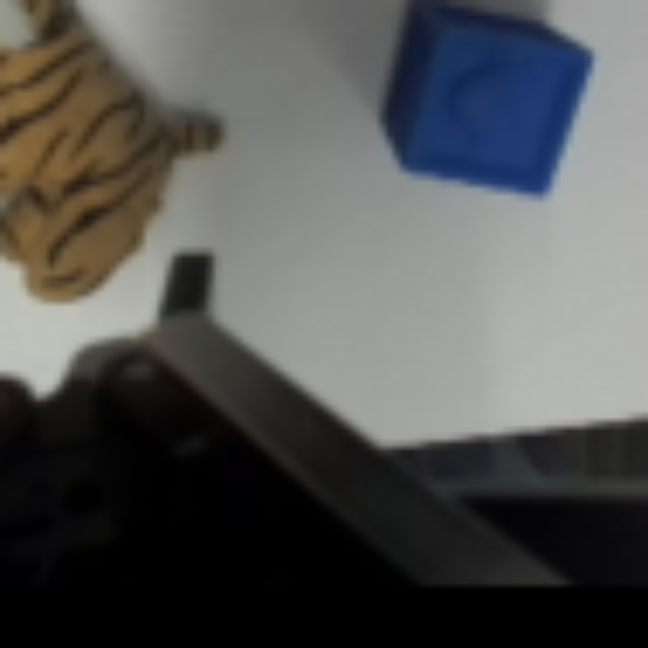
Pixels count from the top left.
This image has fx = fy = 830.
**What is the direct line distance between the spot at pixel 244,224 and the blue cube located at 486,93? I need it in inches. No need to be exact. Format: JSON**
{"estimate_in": 5}

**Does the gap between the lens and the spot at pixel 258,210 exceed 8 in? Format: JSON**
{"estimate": true}

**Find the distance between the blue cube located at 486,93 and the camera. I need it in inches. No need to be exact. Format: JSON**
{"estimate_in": 11}

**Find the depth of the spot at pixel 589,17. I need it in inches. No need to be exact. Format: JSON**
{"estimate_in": 13}

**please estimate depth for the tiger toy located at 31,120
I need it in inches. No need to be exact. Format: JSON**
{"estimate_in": 11}

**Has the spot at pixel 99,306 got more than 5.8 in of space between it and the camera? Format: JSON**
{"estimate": true}

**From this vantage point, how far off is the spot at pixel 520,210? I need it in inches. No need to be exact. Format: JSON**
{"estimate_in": 14}

